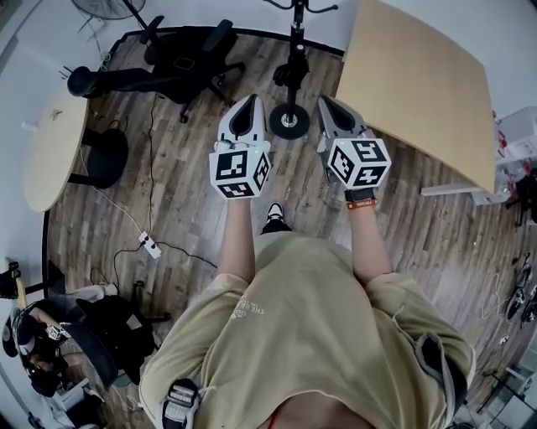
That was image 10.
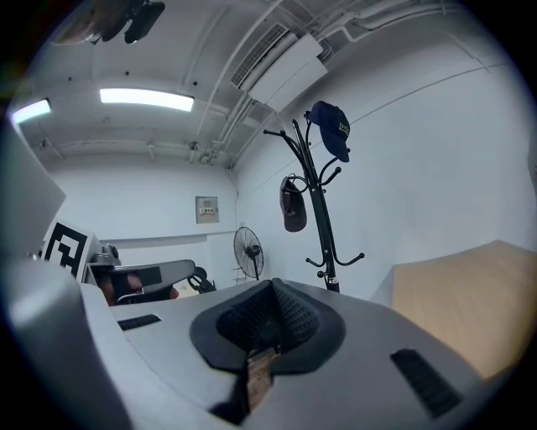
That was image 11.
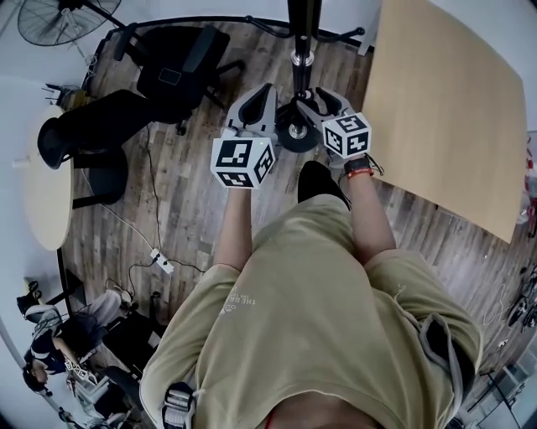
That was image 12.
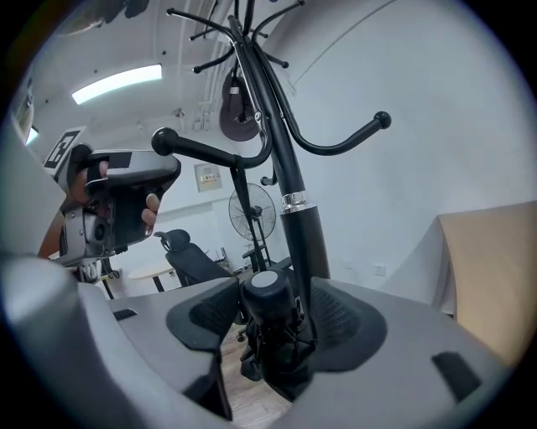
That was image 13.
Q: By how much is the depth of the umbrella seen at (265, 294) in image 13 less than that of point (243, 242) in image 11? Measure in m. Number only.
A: 1.91
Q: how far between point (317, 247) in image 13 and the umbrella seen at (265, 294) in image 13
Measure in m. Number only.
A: 0.08
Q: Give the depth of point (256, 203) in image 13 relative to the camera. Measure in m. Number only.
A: 1.76
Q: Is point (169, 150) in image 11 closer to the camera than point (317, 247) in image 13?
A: no
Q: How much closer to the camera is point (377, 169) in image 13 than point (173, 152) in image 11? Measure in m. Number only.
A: 1.42
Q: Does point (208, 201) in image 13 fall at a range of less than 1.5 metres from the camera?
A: no
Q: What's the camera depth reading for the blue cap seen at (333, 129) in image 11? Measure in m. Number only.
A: 0.36
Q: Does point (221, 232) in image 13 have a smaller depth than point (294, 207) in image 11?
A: no
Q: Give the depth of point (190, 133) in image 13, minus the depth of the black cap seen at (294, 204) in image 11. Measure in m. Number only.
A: 1.36
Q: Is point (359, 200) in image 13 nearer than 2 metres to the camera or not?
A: yes
